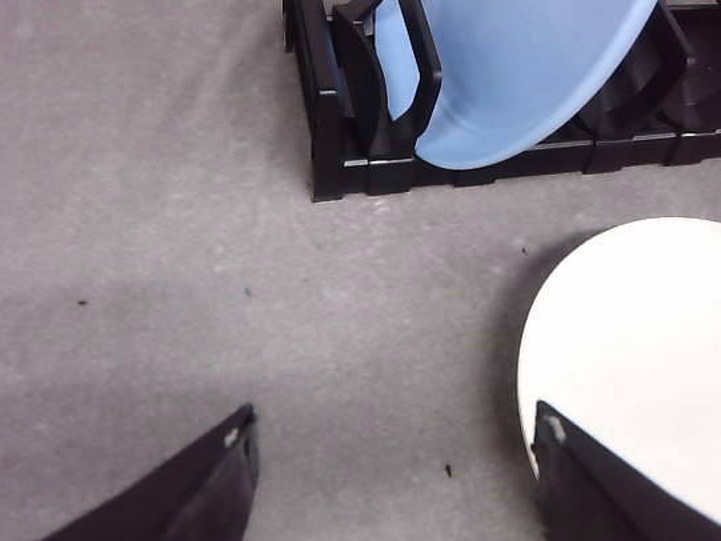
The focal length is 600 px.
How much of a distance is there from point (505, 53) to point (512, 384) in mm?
162

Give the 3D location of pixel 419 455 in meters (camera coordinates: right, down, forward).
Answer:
(0.026, 0.083, 0.269)

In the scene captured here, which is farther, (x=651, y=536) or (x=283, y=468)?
(x=283, y=468)

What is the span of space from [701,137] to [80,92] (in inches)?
13.86

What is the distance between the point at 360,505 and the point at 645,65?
0.301 m

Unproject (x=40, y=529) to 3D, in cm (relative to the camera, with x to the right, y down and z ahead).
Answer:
(-12.3, 10.0, 24.2)

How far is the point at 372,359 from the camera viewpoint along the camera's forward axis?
0.287 meters

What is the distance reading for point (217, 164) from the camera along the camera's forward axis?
12.94 inches

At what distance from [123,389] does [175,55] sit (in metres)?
0.199

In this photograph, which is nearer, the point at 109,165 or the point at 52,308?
the point at 52,308

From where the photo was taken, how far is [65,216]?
0.305 m

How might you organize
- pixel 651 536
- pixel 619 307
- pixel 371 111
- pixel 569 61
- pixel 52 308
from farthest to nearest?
pixel 371 111
pixel 619 307
pixel 52 308
pixel 569 61
pixel 651 536

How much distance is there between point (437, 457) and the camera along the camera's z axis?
10.59 inches

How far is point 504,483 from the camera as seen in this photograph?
267 millimetres

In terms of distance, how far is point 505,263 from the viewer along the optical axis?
0.320 m

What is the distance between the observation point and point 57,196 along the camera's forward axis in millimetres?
310

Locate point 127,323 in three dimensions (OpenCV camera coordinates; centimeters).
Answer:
(-10.6, 2.4, 28.4)

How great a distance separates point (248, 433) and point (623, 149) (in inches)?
11.89

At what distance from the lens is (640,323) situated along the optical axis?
11.96 inches

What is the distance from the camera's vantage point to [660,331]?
11.95 inches

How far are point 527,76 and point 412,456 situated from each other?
7.09 inches

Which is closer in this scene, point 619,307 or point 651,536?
point 651,536

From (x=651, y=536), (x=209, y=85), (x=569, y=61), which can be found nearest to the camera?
(x=651, y=536)
